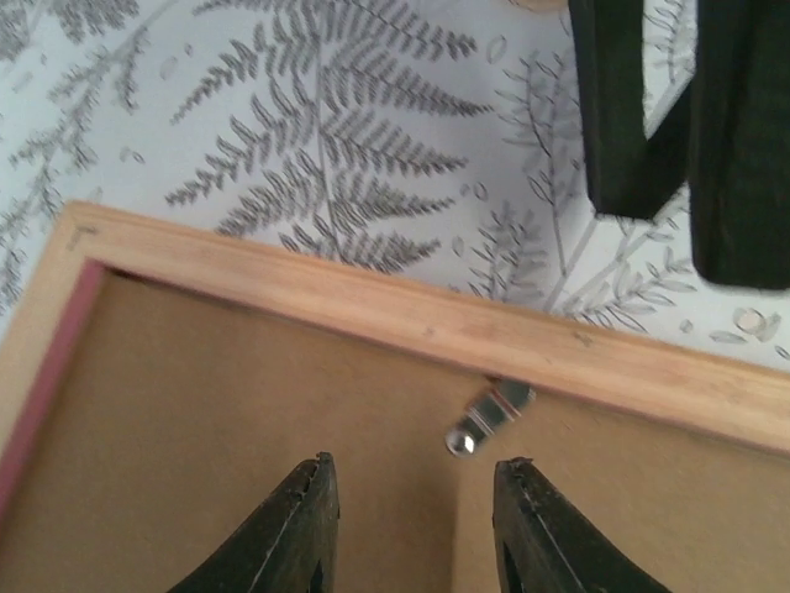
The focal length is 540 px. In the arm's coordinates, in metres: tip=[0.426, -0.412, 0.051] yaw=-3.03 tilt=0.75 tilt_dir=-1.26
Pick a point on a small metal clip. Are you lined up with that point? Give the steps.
Small metal clip: pixel (494, 410)
Going straight down, the gripper lands at: (435, 481)
Offset right in the image ≈ 0.014 m
Offset up in the image ≈ 0.015 m
Image right, in the arm's axes = (cos(yaw), sin(yaw)) = (cos(-3.03), sin(-3.03)) = (-0.994, -0.111)
Image up, in the arm's axes = (-sin(yaw), cos(yaw)) = (0.111, -0.994)
Move = offset right × image right + offset up × image up = 0.014 × (-0.994, -0.111) + 0.015 × (0.111, -0.994) = (-0.012, -0.016) m
Goal = tip + move = (0.426, -0.412) + (-0.012, -0.016) = (0.414, -0.428) m
Length of the move = √((-0.012)² + (-0.016)²) = 0.02000 m
Lined up (within 0.02 m)? 0.02000 ≥ 0.02, so no
